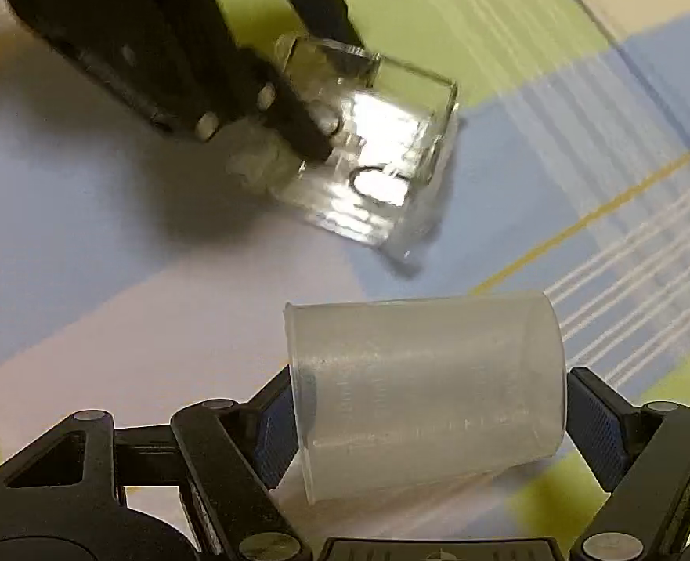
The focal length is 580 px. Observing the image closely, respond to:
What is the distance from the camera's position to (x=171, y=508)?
0.18 meters

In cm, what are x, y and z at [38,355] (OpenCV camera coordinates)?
(-11.8, 3.0, 20.2)

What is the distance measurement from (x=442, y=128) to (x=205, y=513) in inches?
7.26

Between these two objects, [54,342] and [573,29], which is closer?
[54,342]

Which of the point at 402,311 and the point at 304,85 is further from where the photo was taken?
the point at 304,85

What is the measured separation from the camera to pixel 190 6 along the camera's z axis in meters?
0.15

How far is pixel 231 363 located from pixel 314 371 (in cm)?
7.6

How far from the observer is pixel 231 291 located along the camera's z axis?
0.689 feet

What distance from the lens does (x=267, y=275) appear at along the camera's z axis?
0.695ft

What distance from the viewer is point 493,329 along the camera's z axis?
0.14 meters

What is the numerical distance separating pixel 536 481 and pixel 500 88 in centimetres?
16.0

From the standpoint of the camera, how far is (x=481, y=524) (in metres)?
0.19

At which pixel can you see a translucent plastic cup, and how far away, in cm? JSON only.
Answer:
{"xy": [427, 394], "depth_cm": 13.7}

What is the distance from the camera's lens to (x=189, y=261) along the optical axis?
8.35 inches

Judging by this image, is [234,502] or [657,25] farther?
[657,25]

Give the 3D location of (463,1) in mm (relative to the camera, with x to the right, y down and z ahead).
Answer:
(52, -129, 246)

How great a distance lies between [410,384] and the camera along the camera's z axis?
0.14 meters

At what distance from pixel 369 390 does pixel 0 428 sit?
6.13 inches
